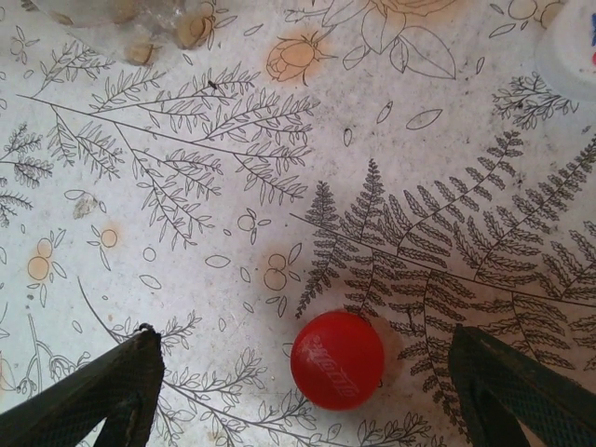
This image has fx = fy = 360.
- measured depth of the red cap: 115 millimetres
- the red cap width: 29 millimetres
